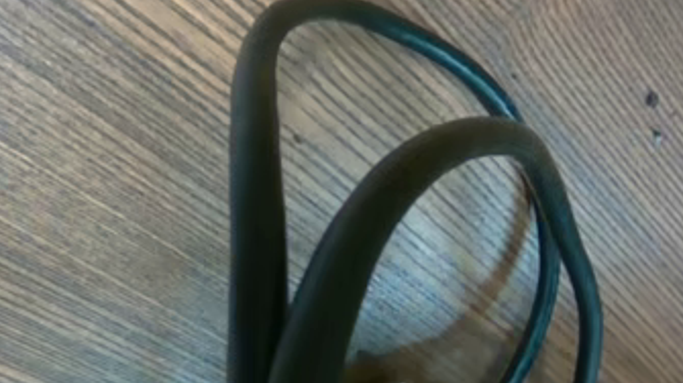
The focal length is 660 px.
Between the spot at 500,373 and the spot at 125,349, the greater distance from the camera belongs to the spot at 500,373.
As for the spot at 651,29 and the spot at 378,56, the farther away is the spot at 651,29.
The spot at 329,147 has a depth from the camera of 16.7 cm.
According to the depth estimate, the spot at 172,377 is 17.3 cm from the camera.
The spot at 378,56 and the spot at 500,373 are 11.8 cm apart.
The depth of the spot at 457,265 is 19.7 cm.
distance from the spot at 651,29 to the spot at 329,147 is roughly 9.6 cm
